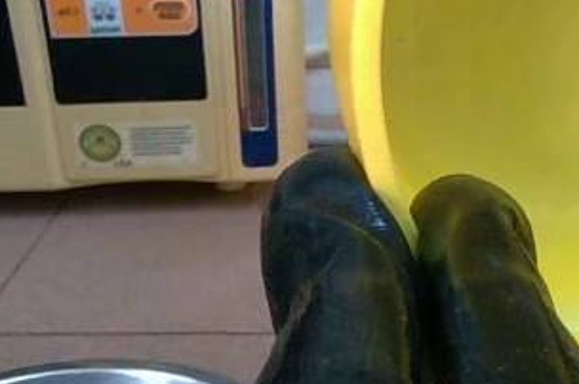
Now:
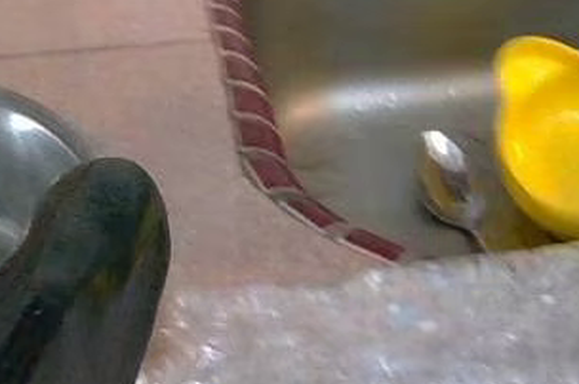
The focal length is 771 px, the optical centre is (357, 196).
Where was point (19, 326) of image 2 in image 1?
on the gripper
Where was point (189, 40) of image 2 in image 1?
hidden
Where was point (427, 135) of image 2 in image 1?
out of view
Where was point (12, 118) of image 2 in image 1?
out of view
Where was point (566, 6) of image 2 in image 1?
out of view
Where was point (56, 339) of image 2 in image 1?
on the gripper
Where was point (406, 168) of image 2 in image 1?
out of view
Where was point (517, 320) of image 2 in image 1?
out of view
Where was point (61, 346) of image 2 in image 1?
on the gripper
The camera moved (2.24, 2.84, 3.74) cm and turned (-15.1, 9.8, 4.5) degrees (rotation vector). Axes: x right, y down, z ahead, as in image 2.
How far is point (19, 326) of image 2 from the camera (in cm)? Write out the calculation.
Same point in image 1: it moves with the camera, so can't triangulate
Estimated depth ≈ 6.8 cm
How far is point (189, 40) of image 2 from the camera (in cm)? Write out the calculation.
Same point in image 1: hidden, so can't triangulate
Estimated depth ≈ 27.9 cm
